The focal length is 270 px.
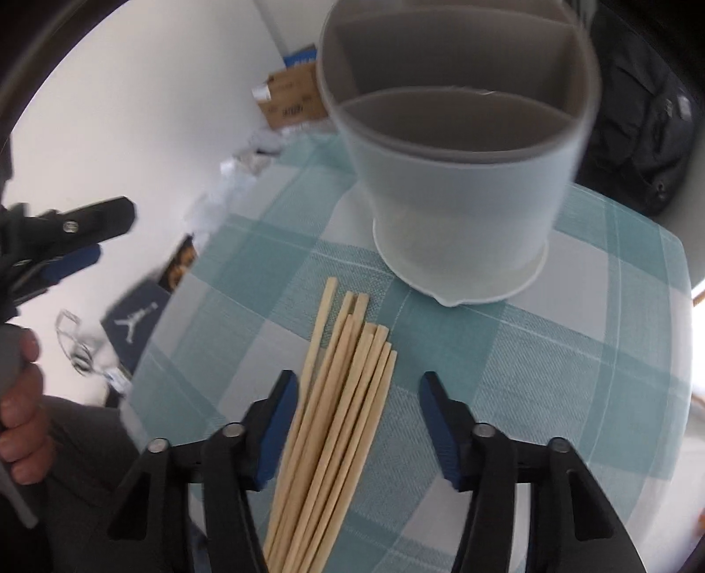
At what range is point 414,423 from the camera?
0.428ft

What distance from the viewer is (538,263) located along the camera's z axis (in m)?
0.132

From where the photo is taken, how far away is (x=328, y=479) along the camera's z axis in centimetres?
12.4

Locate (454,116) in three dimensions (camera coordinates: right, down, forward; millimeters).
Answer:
(32, -65, 73)

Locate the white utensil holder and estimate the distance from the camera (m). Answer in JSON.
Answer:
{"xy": [458, 185], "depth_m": 0.074}

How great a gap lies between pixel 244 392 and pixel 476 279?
0.154 meters

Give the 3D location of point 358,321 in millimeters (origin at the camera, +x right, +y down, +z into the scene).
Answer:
(-1, 9, 161)

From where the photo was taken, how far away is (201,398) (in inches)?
6.46

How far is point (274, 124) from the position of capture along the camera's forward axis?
887mm

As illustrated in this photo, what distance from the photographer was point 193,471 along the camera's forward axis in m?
0.061

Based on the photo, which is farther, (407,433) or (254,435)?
(407,433)

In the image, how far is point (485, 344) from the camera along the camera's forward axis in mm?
139

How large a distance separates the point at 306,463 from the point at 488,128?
6.89 inches

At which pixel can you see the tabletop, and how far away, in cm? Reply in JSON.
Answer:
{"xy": [550, 375], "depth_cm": 12.1}

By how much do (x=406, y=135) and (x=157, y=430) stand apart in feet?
0.841

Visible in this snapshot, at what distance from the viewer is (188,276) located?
219 mm

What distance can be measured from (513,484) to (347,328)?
0.123 metres

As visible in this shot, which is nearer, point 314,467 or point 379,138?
point 379,138

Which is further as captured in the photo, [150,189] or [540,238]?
[150,189]
